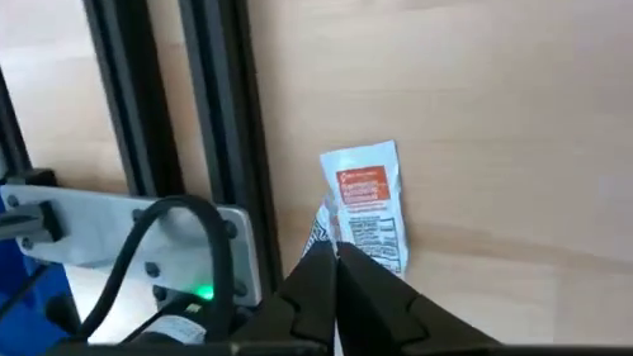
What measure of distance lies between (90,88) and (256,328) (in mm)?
211

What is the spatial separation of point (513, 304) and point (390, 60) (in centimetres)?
10.5

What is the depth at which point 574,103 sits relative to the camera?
133 millimetres

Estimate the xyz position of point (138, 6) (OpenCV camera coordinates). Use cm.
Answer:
(-8.0, -7.7, 18.1)

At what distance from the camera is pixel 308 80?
0.542ft

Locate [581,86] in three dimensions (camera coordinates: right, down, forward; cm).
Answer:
(8.1, -2.8, 13.0)

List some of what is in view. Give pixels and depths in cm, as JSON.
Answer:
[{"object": "orange label", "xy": [365, 199], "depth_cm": 17.0}]

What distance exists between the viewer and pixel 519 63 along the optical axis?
0.135 meters

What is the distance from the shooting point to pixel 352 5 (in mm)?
149

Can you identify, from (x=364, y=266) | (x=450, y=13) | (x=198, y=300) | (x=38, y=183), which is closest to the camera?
(x=364, y=266)

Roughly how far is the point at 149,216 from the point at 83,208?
0.061 m

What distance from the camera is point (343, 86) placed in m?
0.160

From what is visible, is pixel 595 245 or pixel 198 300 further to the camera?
pixel 198 300

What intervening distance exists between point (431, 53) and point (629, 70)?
5.6cm

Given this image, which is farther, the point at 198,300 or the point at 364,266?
the point at 198,300

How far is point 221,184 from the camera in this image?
0.175 meters

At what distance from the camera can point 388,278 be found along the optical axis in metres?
0.083

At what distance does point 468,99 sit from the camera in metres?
0.144
